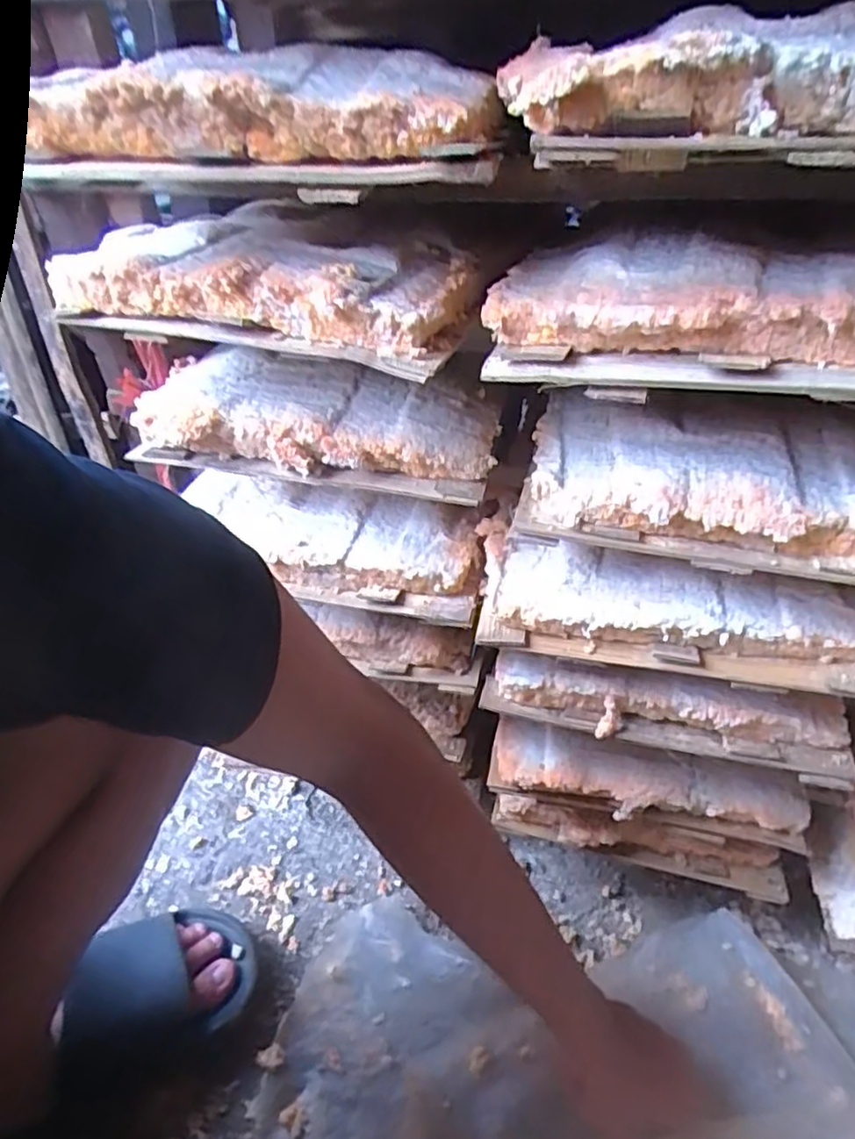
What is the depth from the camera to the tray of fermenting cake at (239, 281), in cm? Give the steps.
Edges: (48, 259), (462, 330)
Actual size parallel to the image plane ≈ 22.5 cm
Size in the image = √((462 − 48)² + (330 − 259)²) = 420 px
Focal length ≈ 670 px
Depth = focal length × actual size / size in the image = 670 × 22.5 / 420 = 35.9 cm
